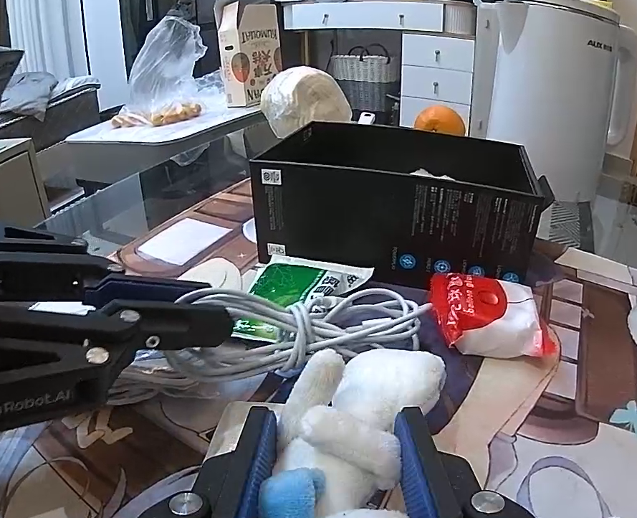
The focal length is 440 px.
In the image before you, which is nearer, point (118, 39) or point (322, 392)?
point (322, 392)

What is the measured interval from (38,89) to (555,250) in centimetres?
207.4

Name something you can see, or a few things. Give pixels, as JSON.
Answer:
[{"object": "cable", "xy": [314, 326]}]

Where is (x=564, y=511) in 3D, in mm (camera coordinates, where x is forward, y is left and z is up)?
(134, -99, -98)

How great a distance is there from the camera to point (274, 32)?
1273 millimetres

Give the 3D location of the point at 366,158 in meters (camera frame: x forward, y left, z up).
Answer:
(0.347, -0.038, 0.082)

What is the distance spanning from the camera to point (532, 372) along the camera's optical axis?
204 millimetres

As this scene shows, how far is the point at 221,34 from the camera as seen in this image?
119.1 centimetres

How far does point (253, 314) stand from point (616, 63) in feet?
1.496

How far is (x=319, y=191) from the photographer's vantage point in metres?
0.253

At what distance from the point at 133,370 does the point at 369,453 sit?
0.132 meters

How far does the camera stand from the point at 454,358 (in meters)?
0.217

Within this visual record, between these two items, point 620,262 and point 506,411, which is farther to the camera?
point 620,262

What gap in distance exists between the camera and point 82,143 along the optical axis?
1.191 meters

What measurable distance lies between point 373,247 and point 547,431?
0.142 meters

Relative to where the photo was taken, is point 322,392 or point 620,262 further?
point 620,262

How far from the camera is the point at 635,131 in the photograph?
72.39 inches

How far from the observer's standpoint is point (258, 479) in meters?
0.088
